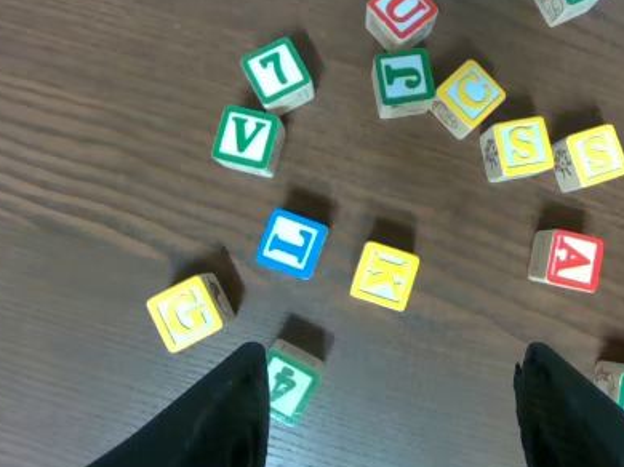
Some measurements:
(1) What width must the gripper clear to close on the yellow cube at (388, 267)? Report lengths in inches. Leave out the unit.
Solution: 1.2
